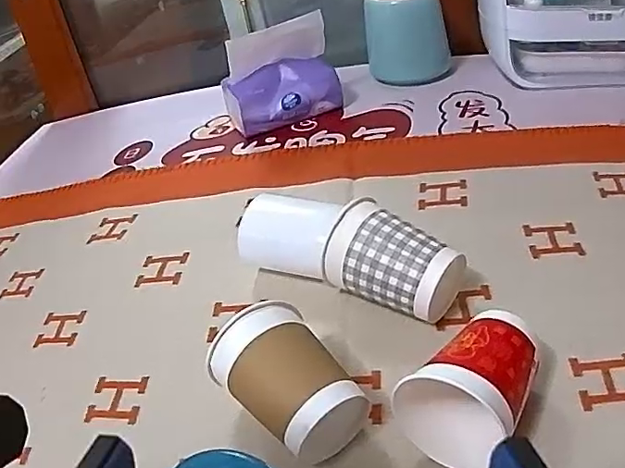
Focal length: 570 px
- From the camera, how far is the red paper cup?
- About 27.1 cm from the camera.
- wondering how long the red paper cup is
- It measures roughly 9.6 cm.
